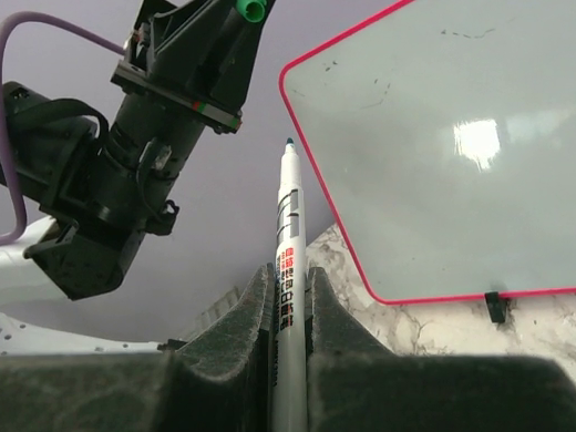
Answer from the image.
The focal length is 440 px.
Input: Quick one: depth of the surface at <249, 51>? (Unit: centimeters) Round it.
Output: 25 centimeters
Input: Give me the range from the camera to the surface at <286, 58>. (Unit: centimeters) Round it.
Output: 68 centimeters
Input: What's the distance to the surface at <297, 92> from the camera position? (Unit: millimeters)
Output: 463 millimeters
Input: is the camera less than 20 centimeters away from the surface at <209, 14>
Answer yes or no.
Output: No
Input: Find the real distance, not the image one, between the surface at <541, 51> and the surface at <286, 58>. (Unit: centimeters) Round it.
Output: 42 centimeters
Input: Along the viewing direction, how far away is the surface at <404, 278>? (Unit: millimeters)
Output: 487 millimeters
